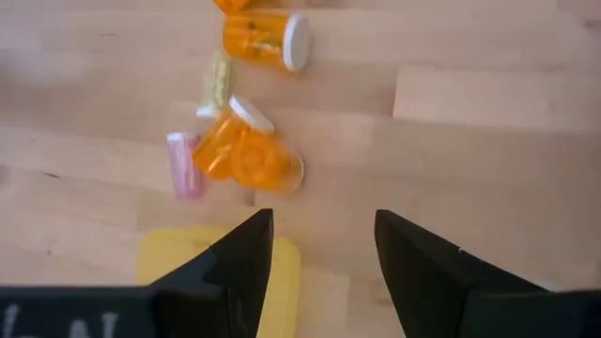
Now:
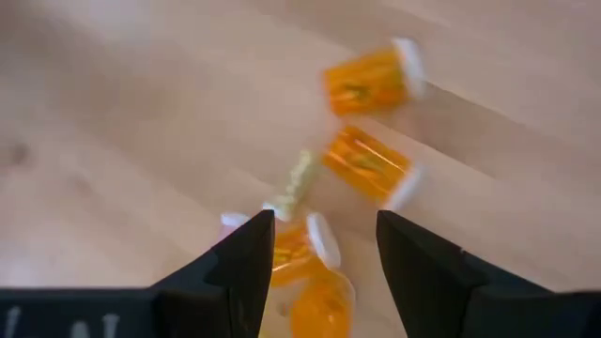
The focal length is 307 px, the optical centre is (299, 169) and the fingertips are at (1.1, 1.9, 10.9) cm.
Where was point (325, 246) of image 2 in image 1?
[251, 115]
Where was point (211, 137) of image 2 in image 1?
[138, 84]
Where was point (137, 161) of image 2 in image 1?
[85, 133]
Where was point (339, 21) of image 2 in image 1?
out of view
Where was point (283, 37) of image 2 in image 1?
out of view
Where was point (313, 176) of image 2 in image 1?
[232, 73]
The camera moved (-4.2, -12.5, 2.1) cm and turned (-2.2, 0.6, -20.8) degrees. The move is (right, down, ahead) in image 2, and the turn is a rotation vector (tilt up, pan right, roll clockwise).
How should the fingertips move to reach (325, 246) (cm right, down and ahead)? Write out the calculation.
Same point in image 1: (251, 115)
Lens distortion: small
Without the rotation = (251, 115) rotated by (2.2, -0.6, 20.8) degrees = (272, 89)
Parallax in y = 89 - 246 = -157 px
Pixels from centre = 89 - 169 = -80 px
Depth = (focal length * move down - pixels from centre * move ahead) / parallax = (307 * (-12.5) - (-80) * 2.1) / (-157) = (-3837.5 - (-168)) / (-157) = -3669.5 / (-157) = 23.4 cm
Right of the camera = (x - centre x) * depth / focal length = (325 - 299) * 23.4 / 307 = 2.0 cm
Down from the camera = (y - centre y) * depth / focal length = (246 - 169) * 23.4 / 307 = 5.9 cm
Offset = (right, down, depth) - fingertips = (2.0, 5.9, 23.4) - (1.1, 1.9, 10.9) = (0.9, 4.0, 12.5) cm
Would closing now pinch that exact spot? no
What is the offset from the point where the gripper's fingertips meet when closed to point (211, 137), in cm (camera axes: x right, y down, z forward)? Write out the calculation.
Same point in image 1: (138, 84)
Lens distortion: small
Without the rotation = (138, 84) rotated by (2.2, -0.6, 20.8) degrees = (175, 17)
Parallax in y = 17 - 137 = -120 px
Pixels from centre = 17 - 169 = -152 px
Depth = (focal length * move down - pixels from centre * move ahead) / parallax = (307 * (-12.5) - (-152) * 2.1) / (-120) = (-3837.5 - (-319.2)) / (-120) = -3518.3 / (-120) = 29.3 cm
Right of the camera = (x - centre x) * depth / focal length = (211 - 299) * 29.3 / 307 = -8.4 cm
Down from the camera = (y - centre y) * depth / focal length = (137 - 169) * 29.3 / 307 = -3.1 cm
Offset = (right, down, depth) - fingertips = (-8.4, -3.1, 29.3) - (1.1, 1.9, 10.9) = (-9.5, -5.0, 18.4) cm
Would closing now pinch that exact spot? no
